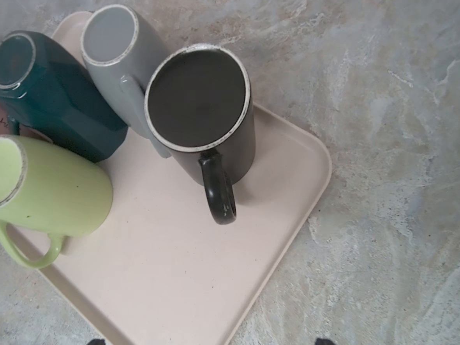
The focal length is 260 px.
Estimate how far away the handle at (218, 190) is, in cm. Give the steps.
Real size ≈ 5.2 cm
Edge pixels: (210, 153), (226, 224)
Size in the image = √((226 - 210)² + (224 - 153)²) = 73 px
Depth = focal length × real size / size in the image = 260 × 5.2 / 73 = 18.5 cm
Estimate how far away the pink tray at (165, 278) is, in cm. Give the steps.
Real size ≈ 19.3 cm
Edge pixels: (113, 186), (266, 282)
Size in the image = √((266 - 113)² + (282 - 186)²) = 181 px
Depth = focal length × real size / size in the image = 260 × 19.3 / 181 = 27.7 cm
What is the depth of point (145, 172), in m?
0.297
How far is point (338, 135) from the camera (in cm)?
26.2
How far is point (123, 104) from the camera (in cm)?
23.7
